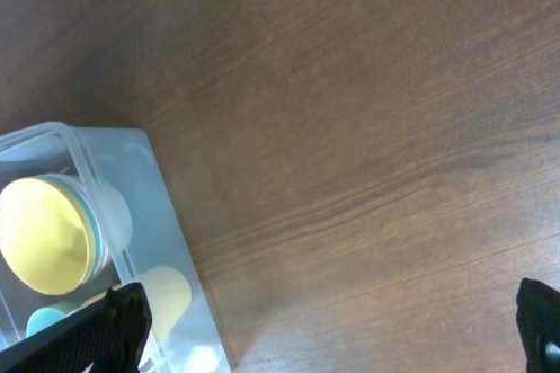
Centering the tool tip on the yellow bowl at pixel column 43, row 233 calls for a sideways translation of 28.0 centimetres left.
To center on the container at pixel column 98, row 158, the arm must translate left.
In the gripper's forward direction, the gap from the tips to the container at pixel column 98, row 158 measures 21.1 centimetres.
Seen from the camera, the yellow bowl at pixel column 43, row 233 lies at a depth of 35.8 centimetres.
